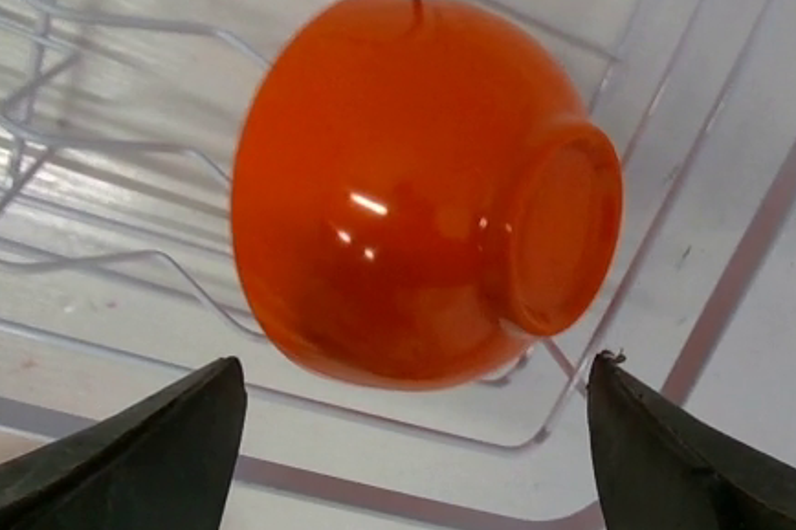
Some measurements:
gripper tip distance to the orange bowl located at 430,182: 0.04 m
